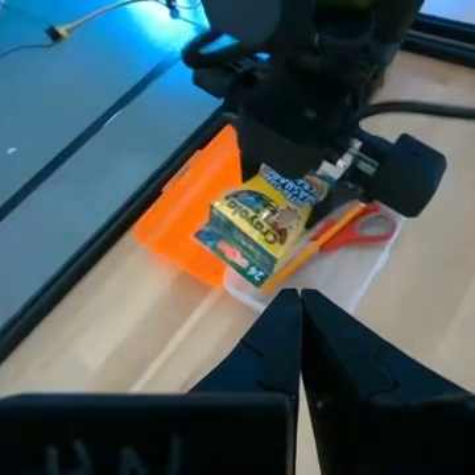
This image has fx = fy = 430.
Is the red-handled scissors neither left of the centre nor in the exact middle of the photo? yes
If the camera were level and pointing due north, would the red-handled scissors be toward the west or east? east
